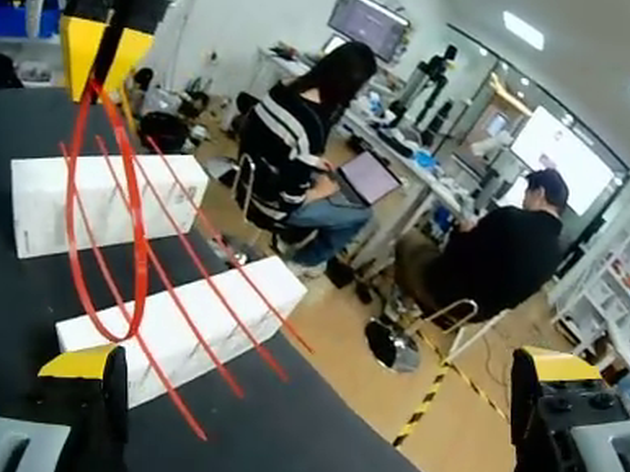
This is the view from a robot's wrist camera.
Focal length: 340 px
pixel column 317, row 435 camera depth	0.4 m
range to pixel column 335, row 242	1.7 m
farther from camera (pixel column 508, row 69 vs pixel column 312, row 219)	Pixel column 508, row 69
pixel column 506, row 446 depth (from camera)	1.5 m
viewer distance to pixel column 294, row 283	0.4 m
pixel column 160, row 389 camera depth	0.3 m
